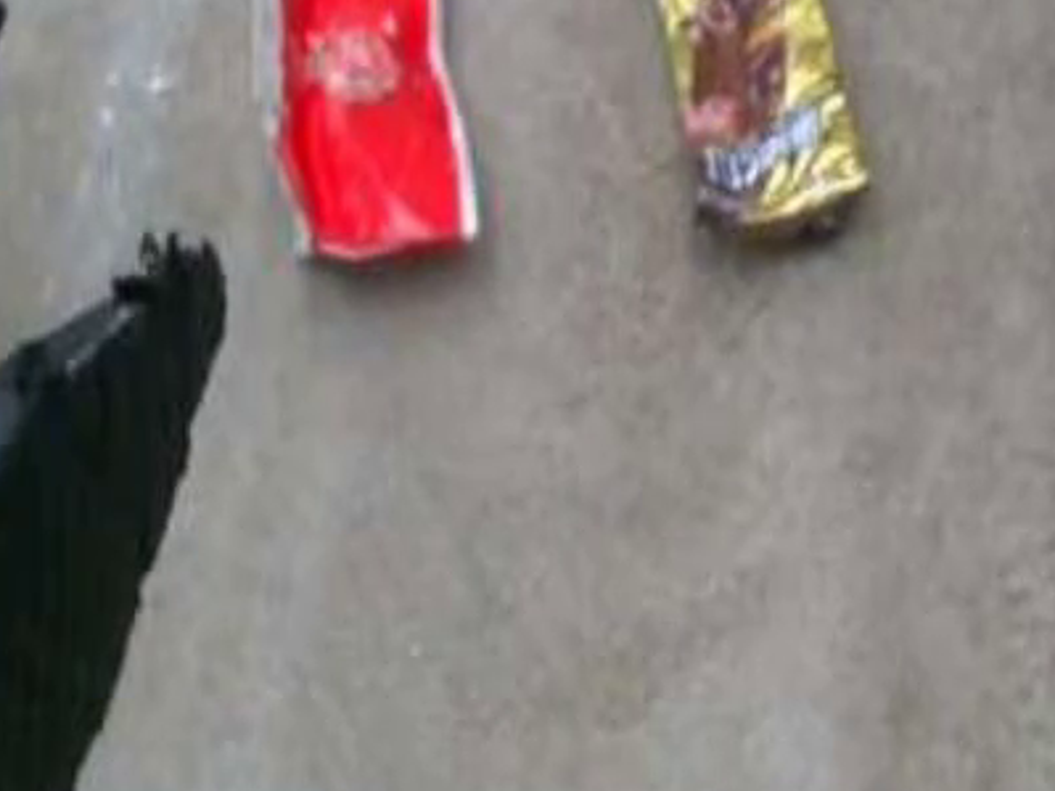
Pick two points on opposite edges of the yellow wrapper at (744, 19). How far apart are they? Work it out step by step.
Real span ~ 7.3 cm
Endpoints: (664, 38), (821, 2)
Span in pixels = sqrt((821 - 664)**2 + (38 - 2)**2) = 161 px
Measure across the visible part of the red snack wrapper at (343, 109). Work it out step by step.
Real span ~ 8.7 cm
Endpoints: (268, 123), (452, 90)
Span in pixels = sqrt((452 - 268)**2 + (123 - 90)**2) = 187 px
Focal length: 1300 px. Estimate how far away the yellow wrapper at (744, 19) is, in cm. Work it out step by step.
Distance from the camera = focal length * real span / span in pixels = 1300 * 7.3 / 161 = 58.9 cm
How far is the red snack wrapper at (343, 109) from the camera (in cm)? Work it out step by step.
Distance from the camera = focal length * real span / span in pixels = 1300 * 8.7 / 187 = 60.5 cm
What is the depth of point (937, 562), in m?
0.466
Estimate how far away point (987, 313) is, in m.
0.509
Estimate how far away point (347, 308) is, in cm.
58.2
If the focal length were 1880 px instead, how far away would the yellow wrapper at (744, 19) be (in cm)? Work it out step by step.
Distance from the camera = focal length * real span / span in pixels = 1880 * 7.3 / 161 = 85.2 cm
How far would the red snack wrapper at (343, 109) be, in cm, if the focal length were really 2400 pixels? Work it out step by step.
Distance from the camera = focal length * real span / span in pixels = 2400 * 8.7 / 187 = 111.7 cm
